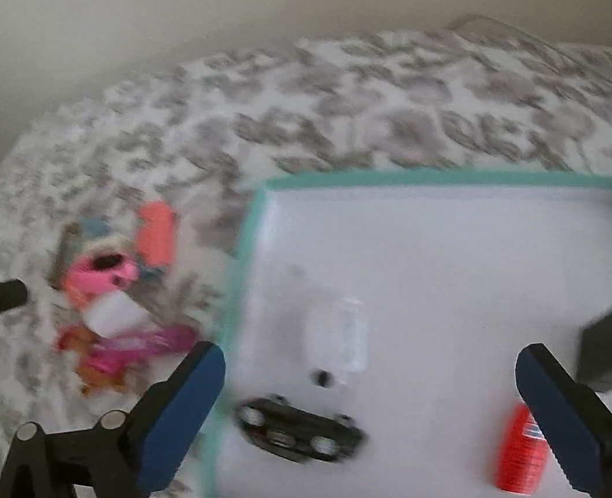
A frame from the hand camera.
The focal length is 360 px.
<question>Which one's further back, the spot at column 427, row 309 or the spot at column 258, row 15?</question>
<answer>I'd go with the spot at column 258, row 15.</answer>
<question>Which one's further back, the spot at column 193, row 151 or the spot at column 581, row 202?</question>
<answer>I'd go with the spot at column 193, row 151.</answer>
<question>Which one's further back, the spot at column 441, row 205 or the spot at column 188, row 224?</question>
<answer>I'd go with the spot at column 188, row 224.</answer>
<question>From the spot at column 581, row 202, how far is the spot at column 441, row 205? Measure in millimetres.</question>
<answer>114 millimeters or so.</answer>
